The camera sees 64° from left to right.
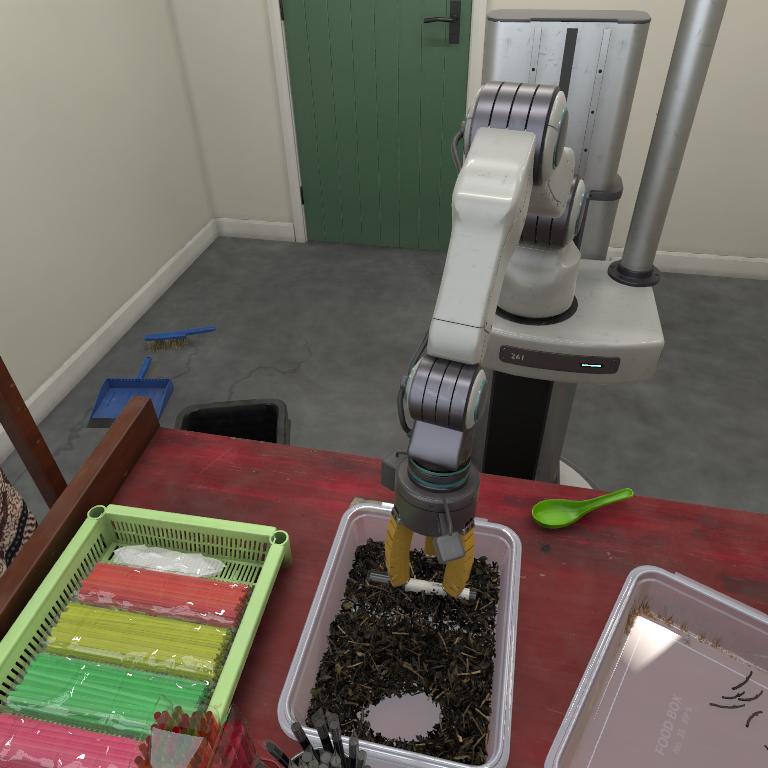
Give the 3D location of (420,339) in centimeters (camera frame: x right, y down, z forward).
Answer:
(14.8, -18.1, 249.0)

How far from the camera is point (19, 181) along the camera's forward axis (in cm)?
195.3

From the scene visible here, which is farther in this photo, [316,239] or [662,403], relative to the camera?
[316,239]

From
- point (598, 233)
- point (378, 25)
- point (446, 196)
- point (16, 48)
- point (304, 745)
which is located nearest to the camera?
point (304, 745)

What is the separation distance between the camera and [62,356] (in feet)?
7.35

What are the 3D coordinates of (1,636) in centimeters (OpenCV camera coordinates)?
(-43.0, 28.4, 68.9)

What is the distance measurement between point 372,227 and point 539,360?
2.25 metres

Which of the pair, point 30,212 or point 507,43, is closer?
point 507,43

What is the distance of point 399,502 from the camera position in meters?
0.63

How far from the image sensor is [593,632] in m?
0.72

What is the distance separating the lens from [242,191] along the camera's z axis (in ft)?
10.16

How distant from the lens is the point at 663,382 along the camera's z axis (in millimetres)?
2244

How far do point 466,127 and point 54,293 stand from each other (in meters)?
2.01

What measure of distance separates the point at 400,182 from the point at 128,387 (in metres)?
1.54

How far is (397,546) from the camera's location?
658 millimetres

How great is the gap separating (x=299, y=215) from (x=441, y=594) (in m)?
2.65

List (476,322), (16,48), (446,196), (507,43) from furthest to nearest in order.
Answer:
(446,196) > (16,48) > (507,43) > (476,322)

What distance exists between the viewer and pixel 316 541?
2.716 feet

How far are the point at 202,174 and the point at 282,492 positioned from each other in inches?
102.14

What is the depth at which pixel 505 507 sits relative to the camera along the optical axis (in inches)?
34.07

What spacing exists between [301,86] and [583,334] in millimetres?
2263

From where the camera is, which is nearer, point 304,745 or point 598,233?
point 304,745

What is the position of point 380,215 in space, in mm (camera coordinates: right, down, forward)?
(-17, -830, 3019)
